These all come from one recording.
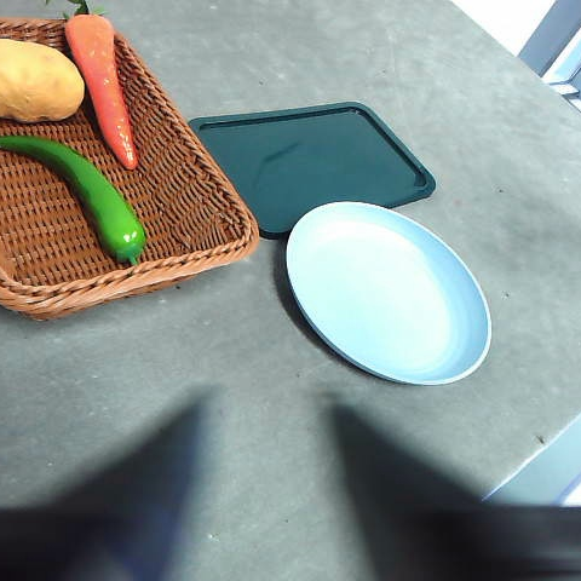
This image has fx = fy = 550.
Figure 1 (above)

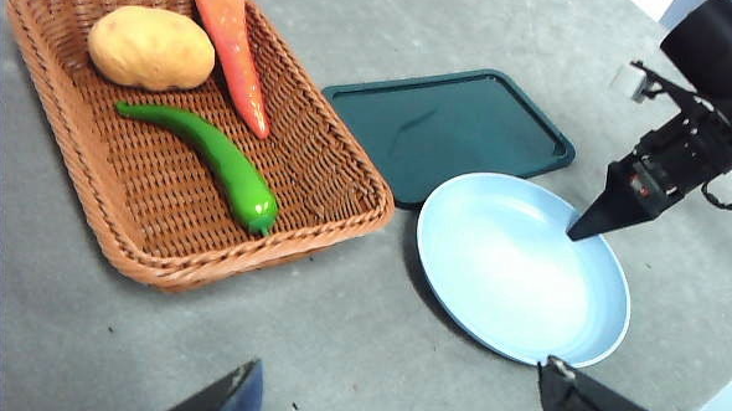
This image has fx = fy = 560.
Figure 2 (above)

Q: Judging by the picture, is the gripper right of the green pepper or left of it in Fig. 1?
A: right
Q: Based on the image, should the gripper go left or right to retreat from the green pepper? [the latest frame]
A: right
